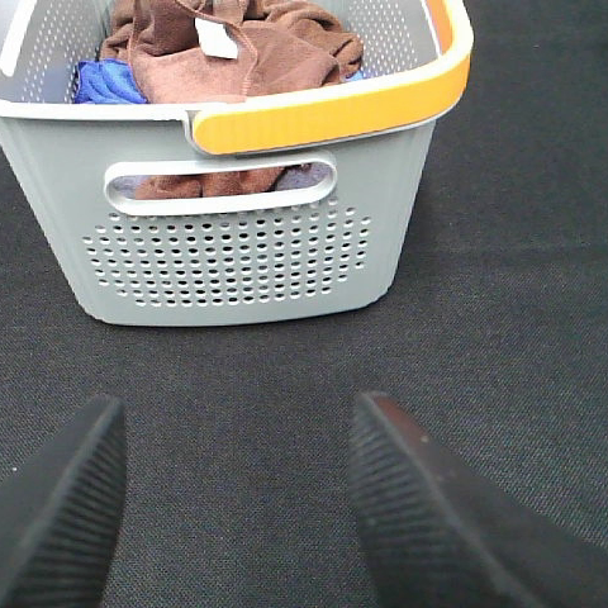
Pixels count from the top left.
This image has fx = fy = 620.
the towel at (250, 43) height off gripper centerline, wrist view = Up: 0.068 meters
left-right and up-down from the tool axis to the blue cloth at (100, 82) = Left: 0.101 meters; up: 0.039 meters
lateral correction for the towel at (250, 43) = Right
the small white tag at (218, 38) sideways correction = Left: 0.006 meters
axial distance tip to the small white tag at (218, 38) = 0.398 meters
